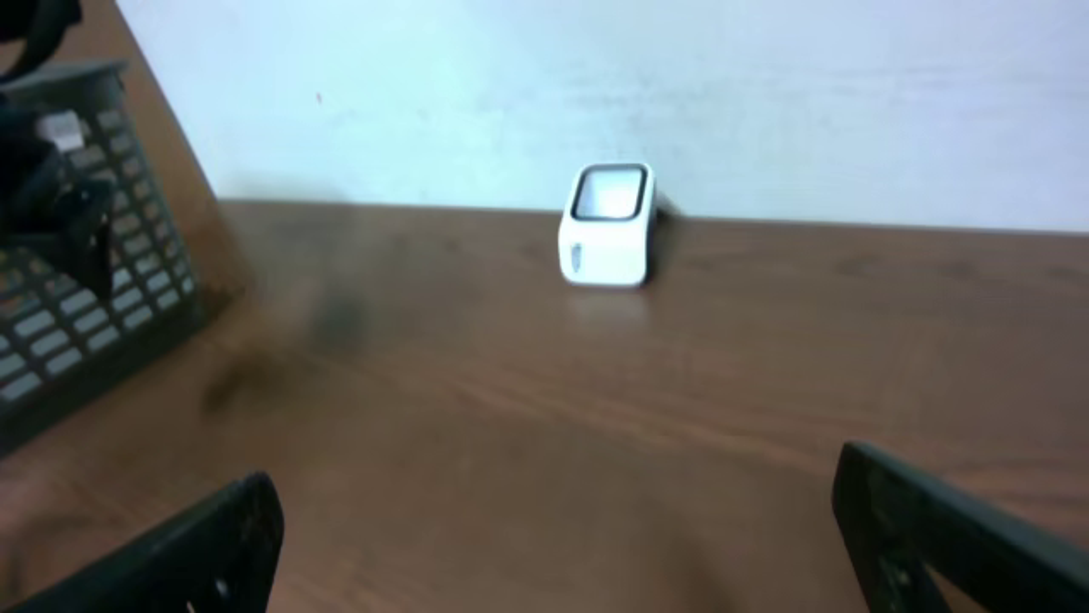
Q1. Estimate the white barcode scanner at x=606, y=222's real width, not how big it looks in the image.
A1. Roughly 3.4 inches.

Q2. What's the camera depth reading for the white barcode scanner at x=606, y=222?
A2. Roughly 20.9 inches.

